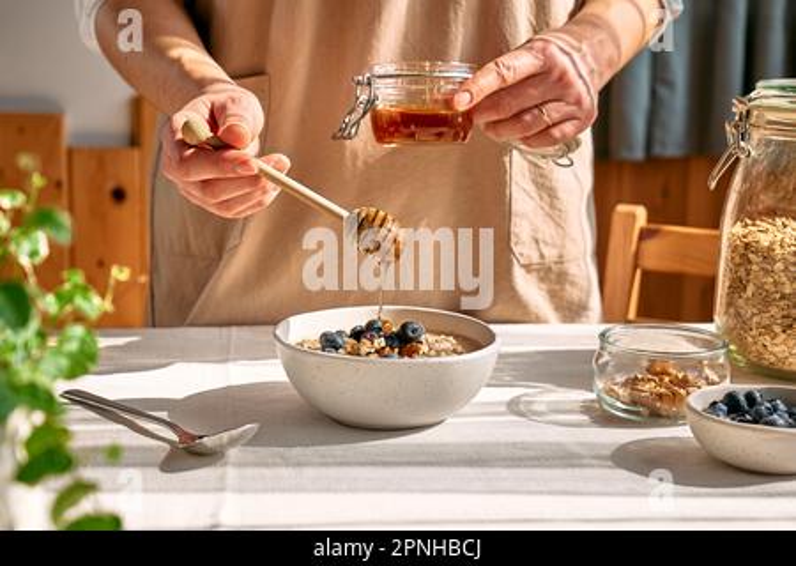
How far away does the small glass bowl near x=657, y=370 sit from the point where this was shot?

Its depth is about 114.8 cm.

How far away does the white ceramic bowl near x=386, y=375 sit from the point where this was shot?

Its depth is about 107.8 cm.

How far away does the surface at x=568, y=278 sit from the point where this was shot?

Its depth is about 151.2 cm.

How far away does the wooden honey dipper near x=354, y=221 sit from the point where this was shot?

Its depth is about 118.9 cm.

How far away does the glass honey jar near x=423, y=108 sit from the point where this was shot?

Its depth is about 126.5 cm.

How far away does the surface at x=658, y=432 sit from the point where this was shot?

Its depth is about 111.7 cm.

